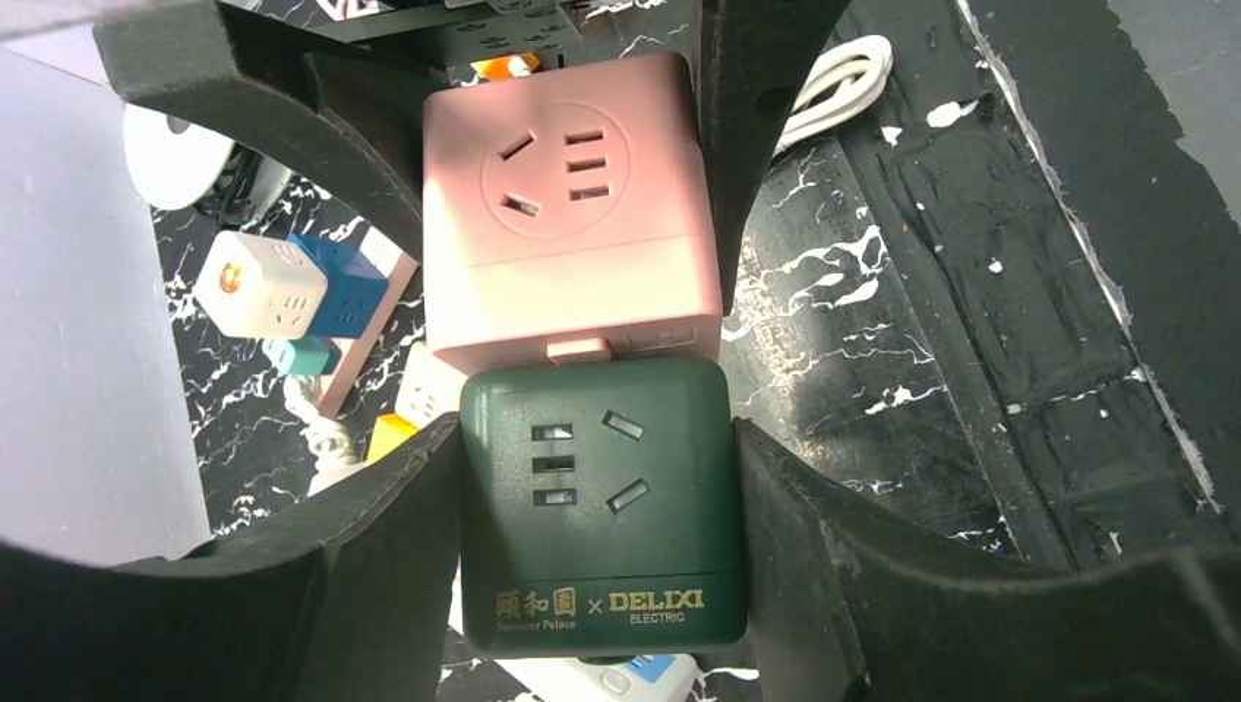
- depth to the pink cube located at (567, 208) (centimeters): 12.5
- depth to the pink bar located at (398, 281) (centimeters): 52.5
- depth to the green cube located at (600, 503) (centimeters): 12.2
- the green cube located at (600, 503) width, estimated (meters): 0.054
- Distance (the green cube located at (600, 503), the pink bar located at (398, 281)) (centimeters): 44.8
